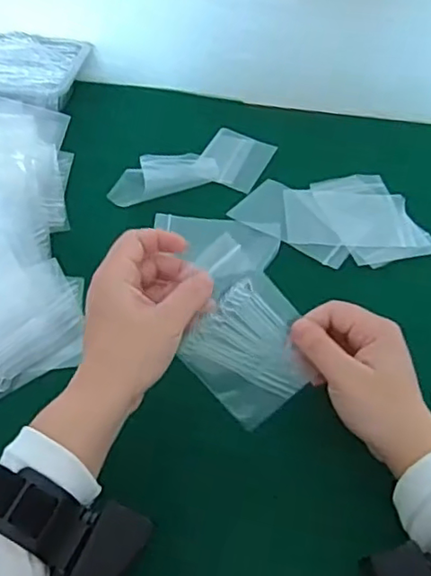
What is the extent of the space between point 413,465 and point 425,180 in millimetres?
669

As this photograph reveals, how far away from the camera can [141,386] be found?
36.5cm

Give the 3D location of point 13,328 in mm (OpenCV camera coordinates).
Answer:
(-154, 31, 447)

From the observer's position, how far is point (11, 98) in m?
0.617

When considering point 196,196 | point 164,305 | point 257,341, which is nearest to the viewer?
point 164,305

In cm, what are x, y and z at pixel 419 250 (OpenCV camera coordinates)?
(18.9, -3.5, 56.3)

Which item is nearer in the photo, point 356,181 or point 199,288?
point 199,288

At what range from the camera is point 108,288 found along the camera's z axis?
0.369 m

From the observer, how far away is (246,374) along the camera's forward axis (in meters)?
0.414

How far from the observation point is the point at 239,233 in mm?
572

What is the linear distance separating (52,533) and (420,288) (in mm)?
361

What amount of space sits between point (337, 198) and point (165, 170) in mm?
175

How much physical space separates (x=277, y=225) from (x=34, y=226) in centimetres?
22.6

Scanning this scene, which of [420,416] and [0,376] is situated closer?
[420,416]

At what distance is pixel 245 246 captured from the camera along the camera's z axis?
560 millimetres

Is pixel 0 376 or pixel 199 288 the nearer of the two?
pixel 199 288

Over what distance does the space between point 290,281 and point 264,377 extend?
13.4cm

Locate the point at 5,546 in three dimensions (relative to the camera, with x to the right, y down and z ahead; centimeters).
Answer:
(-10.9, 13.5, 30.5)

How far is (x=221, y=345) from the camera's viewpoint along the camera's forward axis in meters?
0.406

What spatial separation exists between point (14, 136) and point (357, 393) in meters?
0.382

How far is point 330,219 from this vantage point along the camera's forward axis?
0.582 m

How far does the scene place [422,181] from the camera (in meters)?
0.942

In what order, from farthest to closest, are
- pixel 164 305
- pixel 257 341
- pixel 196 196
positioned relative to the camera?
1. pixel 196 196
2. pixel 257 341
3. pixel 164 305
